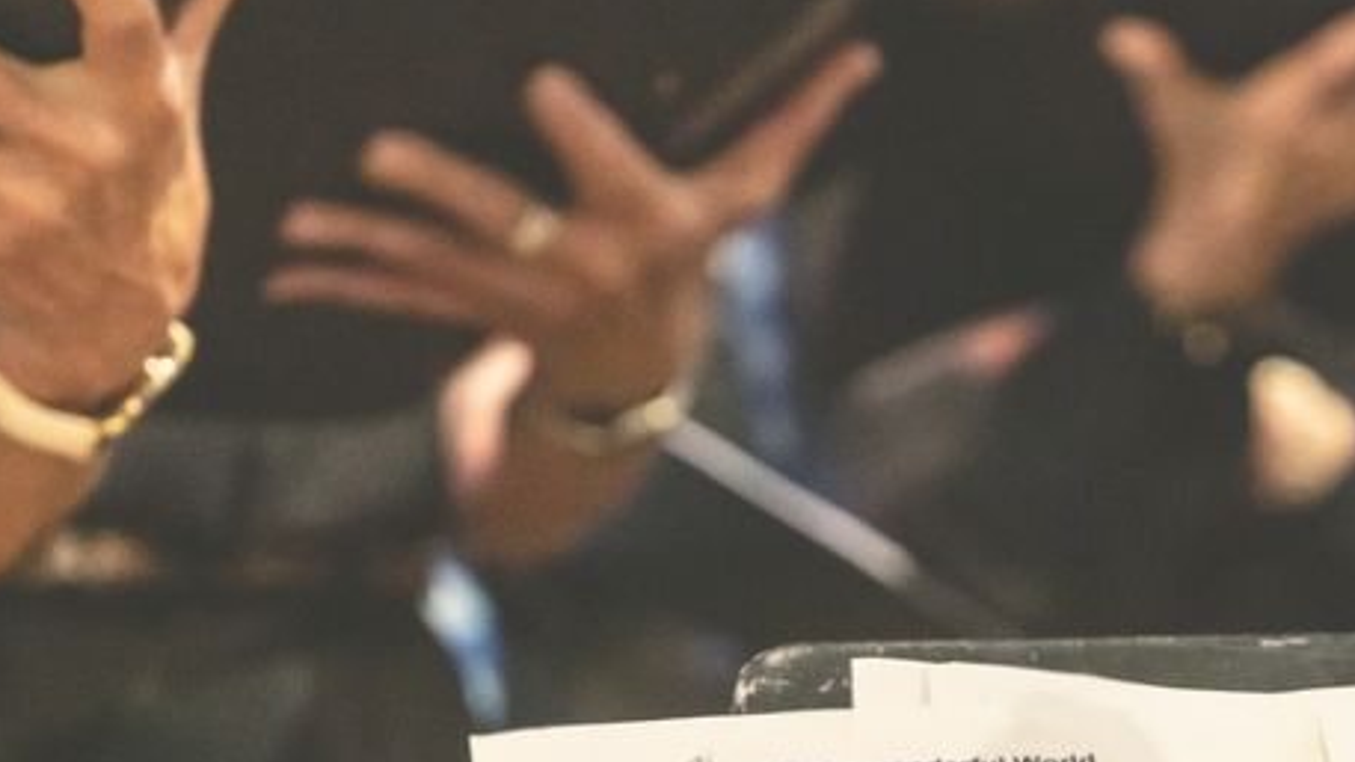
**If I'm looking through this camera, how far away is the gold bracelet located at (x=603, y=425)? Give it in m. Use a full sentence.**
In this image, the depth of the gold bracelet located at (x=603, y=425) is roughly 1.4 metres.

